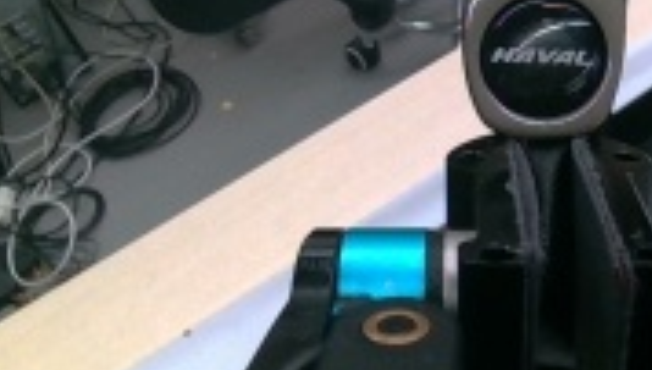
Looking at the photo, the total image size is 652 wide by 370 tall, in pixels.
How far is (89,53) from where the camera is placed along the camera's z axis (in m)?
1.725

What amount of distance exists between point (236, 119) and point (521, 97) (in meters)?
1.413

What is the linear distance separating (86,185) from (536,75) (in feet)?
4.781

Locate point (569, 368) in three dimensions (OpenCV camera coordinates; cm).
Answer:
(2.9, 2.2, 9.2)

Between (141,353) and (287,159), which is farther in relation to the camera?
(287,159)

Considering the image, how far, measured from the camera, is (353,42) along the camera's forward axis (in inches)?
58.63

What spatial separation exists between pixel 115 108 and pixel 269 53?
0.306 m

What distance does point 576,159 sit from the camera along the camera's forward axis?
95 millimetres

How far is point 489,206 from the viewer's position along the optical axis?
0.087 metres

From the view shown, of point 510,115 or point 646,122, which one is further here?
point 646,122

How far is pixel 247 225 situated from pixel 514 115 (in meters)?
0.294

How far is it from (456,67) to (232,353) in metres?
0.192

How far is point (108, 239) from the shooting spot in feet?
4.565

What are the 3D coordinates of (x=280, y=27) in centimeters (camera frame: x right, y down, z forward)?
(-8.6, -32.1, 164.8)

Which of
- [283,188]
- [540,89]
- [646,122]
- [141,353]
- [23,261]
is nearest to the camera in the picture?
[540,89]

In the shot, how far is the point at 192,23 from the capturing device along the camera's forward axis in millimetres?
161

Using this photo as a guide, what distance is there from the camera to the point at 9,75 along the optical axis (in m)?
1.599

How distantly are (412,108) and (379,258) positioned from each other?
33.2 centimetres

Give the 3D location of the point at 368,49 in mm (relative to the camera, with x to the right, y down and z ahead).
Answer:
(81, -250, 1467)

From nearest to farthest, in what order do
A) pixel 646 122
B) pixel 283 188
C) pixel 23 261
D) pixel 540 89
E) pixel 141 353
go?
pixel 540 89 < pixel 646 122 < pixel 141 353 < pixel 283 188 < pixel 23 261

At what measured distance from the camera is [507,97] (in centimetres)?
10.4

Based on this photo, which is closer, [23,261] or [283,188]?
[283,188]

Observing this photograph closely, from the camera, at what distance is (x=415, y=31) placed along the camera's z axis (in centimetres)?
149.7
